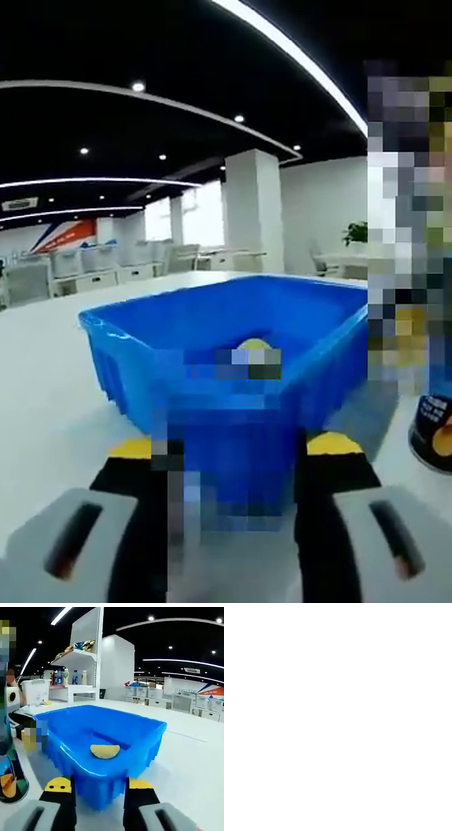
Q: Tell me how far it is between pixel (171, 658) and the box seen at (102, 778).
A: 528.1 cm
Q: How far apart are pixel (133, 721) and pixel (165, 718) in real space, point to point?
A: 45.9 cm
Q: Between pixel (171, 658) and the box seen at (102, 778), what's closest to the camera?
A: the box seen at (102, 778)
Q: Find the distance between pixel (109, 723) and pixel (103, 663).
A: 293.0 cm
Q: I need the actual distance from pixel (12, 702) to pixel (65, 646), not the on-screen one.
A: 456.3 cm
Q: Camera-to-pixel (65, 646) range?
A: 349.5 cm
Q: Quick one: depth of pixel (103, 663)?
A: 278.6 cm
